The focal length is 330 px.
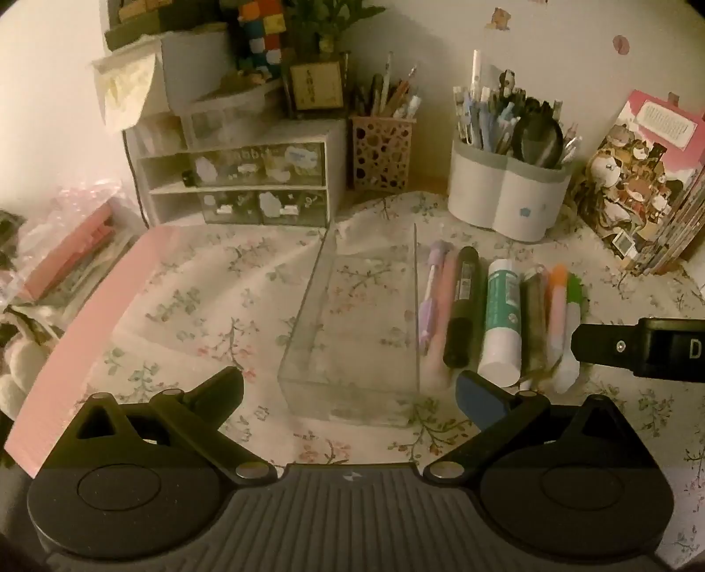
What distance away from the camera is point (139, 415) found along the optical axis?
0.076 m

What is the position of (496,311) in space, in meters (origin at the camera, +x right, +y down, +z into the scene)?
(0.099, 0.010, 0.209)

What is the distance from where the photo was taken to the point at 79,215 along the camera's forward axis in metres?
0.375

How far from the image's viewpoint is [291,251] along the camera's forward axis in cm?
29.2

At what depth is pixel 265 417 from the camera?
18.3 cm

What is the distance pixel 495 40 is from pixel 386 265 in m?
0.310

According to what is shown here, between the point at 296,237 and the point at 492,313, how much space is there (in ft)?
0.629

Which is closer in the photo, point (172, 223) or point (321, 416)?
point (321, 416)

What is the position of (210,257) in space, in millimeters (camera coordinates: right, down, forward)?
(-133, -38, 288)

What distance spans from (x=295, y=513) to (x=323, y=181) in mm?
278

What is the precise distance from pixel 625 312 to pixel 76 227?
698 mm

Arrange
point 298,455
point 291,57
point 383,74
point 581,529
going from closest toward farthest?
point 581,529 < point 298,455 < point 291,57 < point 383,74

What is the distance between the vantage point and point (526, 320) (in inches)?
8.49

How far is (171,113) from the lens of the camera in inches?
9.06

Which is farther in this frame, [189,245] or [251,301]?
[189,245]

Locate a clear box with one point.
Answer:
(352, 326)

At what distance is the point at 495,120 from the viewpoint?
248mm

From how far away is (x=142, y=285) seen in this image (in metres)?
0.266
